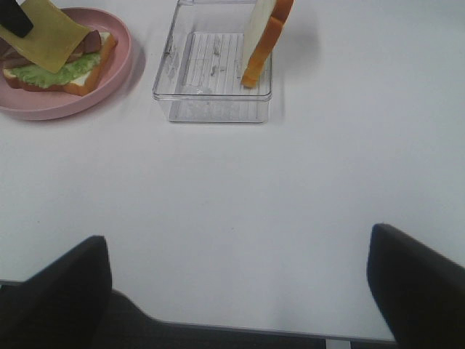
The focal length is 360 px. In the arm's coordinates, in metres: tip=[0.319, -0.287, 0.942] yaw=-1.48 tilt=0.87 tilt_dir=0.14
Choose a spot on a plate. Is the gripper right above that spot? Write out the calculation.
Plate: at (124, 69)
Spot straight below the gripper: (243, 319)
Error right in the image ≈ -0.142 m
Error up in the image ≈ 0.293 m
Image right, in the arm's axes = (cos(yaw), sin(yaw)) = (cos(-1.48), sin(-1.48)) = (0.091, -0.996)
Image up, in the arm's axes = (-sin(yaw), cos(yaw)) = (0.996, 0.091)
Move = error right × image right + error up × image up = -0.142 × (0.091, -0.996) + 0.293 × (0.996, 0.091) = (0.279, 0.168) m
New position = tip + move = (0.319, -0.287) + (0.279, 0.168) = (0.598, -0.119) m
Length of the move = √(0.279² + 0.168²) = 0.326 m
Lined up (within 0.02 m)? 0.326 ≥ 0.02, so no
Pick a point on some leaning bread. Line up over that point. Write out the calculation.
Leaning bread: at (264, 29)
Spot straight below the gripper: (243, 319)
Error right in the image ≈ 0.030 m
Error up in the image ≈ 0.277 m
Image right, in the arm's axes = (cos(yaw), sin(yaw)) = (cos(-1.48), sin(-1.48)) = (0.091, -0.996)
Image up, in the arm's axes = (-sin(yaw), cos(yaw)) = (0.996, 0.091)
Move = error right × image right + error up × image up = 0.030 × (0.091, -0.996) + 0.277 × (0.996, 0.091) = (0.279, -0.005) m
New position = tip + move = (0.319, -0.287) + (0.279, -0.005) = (0.598, -0.292) m
Length of the move = √(0.279² + (-0.005)²) = 0.279 m
Lined up before moving (within 0.02 m)? 0.279 ≥ 0.02, so no
